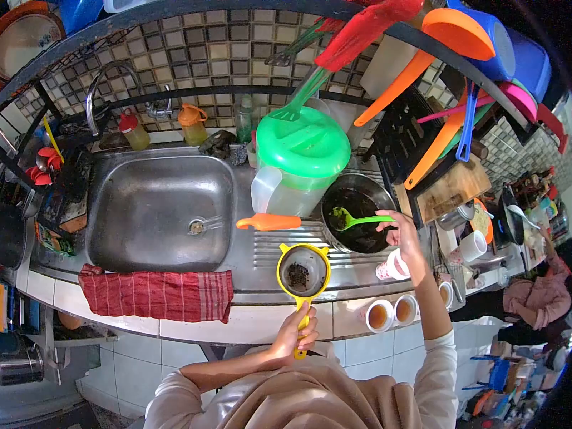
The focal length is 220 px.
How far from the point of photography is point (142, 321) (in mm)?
386

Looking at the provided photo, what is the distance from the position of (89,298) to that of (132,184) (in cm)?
42.6

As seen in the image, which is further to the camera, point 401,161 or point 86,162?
point 86,162

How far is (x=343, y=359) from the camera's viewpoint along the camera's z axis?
119.8cm

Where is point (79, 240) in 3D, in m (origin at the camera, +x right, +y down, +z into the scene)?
(-0.608, 0.074, 0.433)

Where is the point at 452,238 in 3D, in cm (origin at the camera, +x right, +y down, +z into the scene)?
(59.9, 7.9, 61.4)

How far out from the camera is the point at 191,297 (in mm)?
430

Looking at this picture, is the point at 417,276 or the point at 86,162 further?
the point at 86,162

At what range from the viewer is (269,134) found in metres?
0.32

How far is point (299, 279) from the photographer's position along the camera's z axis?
1.394 feet

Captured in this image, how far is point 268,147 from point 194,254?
435 mm

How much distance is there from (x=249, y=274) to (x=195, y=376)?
25.9 cm

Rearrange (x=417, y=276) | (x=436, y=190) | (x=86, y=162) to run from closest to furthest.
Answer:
(x=417, y=276), (x=436, y=190), (x=86, y=162)

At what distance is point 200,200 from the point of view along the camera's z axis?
2.205ft

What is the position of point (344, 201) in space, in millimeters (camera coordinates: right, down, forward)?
(148, -32, 540)

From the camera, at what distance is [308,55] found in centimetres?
42.0

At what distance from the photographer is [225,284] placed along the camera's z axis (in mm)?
455

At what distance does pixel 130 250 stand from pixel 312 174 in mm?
596

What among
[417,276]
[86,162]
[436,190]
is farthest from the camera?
[86,162]

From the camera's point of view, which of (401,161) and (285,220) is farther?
(401,161)

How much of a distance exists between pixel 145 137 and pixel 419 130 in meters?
0.75

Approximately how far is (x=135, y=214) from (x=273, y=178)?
1.904ft

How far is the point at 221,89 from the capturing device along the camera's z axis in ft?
1.63
